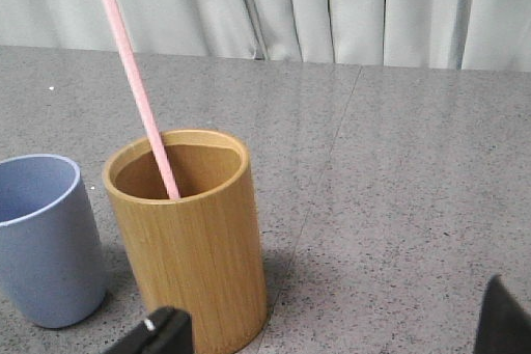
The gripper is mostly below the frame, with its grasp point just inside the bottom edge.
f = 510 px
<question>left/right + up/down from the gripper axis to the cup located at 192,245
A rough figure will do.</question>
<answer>Left 8 centimeters, down 5 centimeters.</answer>
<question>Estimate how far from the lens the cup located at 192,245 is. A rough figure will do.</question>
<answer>~28 centimeters.</answer>
